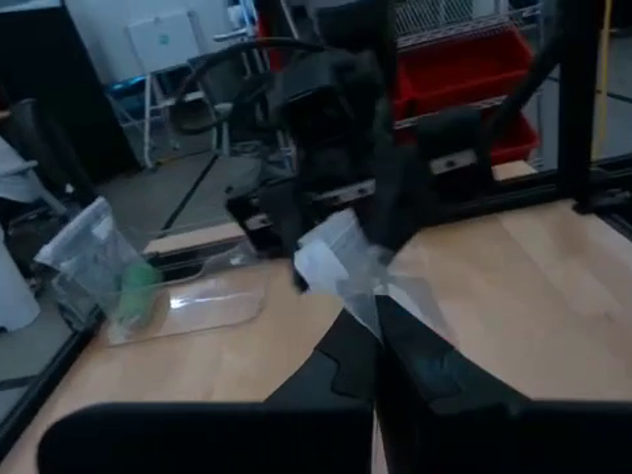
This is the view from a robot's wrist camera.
The camera is separated from point <161, 48> by 443cm.
Point <121, 196> appears at a camera distance of 406cm.
Weighing point <109, 105> against point <500, 357> for camera distance, the nearer is point <500, 357>.
The depth of point <444, 37> is 187cm.
The estimated depth of point <131, 42> from the camera is 440cm.
As the crow flies, point <131, 42> to point <109, 105> is 69cm.
Point <506, 42> lies at roughly 190cm from the camera.
As the crow flies, point <161, 48> to point <444, 37> is 350cm.
